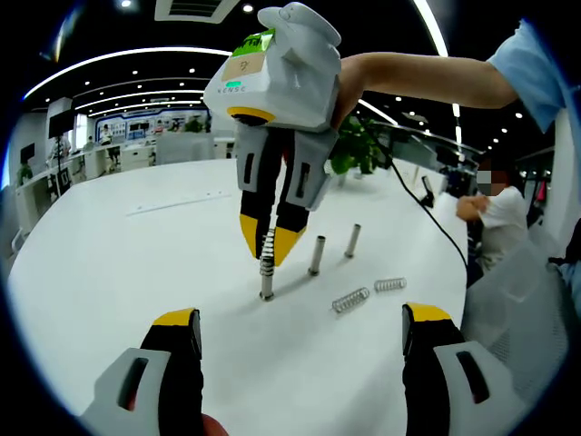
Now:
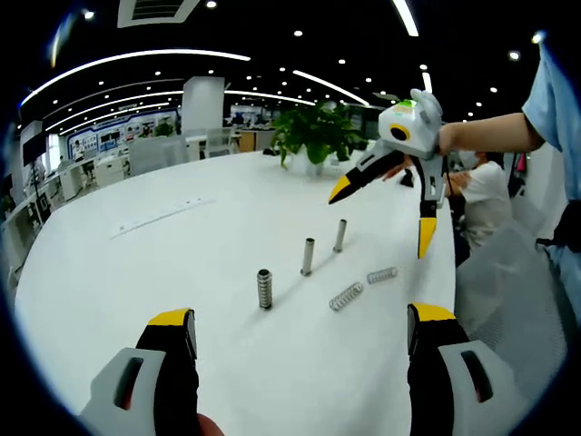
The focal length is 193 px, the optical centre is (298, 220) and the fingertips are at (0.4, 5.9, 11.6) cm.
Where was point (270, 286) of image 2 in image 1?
[272, 275]
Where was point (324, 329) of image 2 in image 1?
[325, 330]
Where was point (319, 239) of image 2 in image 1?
[331, 242]
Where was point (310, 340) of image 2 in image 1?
[307, 337]
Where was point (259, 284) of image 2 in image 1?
[262, 272]
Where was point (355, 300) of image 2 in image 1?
[359, 306]
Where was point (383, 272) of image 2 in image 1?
[392, 282]
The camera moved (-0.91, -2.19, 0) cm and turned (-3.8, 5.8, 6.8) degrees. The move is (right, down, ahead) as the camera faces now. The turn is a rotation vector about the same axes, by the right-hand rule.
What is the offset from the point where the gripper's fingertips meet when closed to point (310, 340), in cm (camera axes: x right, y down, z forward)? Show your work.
Match in image 1: (307, 337)
Lens distortion: too large to triangulate
Estimated depth ≈ 17.9 cm
Right of the camera ≈ 1.2 cm
Down from the camera ≈ 12.9 cm
Offset = (right, down, depth) - fingertips = (1.2, 12.9, 17.9) - (0.4, 5.9, 11.6) = (0.8, 7.0, 6.3) cm
Between the fingers? no
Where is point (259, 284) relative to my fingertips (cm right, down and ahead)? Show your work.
Match in image 1: (262, 272)
Lens distortion: too large to triangulate
Estimated depth ≈ 19.1 cm
Right of the camera ≈ -4.1 cm
Down from the camera ≈ 6.7 cm
Offset = (right, down, depth) - fingertips = (-4.1, 6.7, 19.1) - (0.4, 5.9, 11.6) = (-4.5, 0.8, 7.5) cm
Between the fingers? no
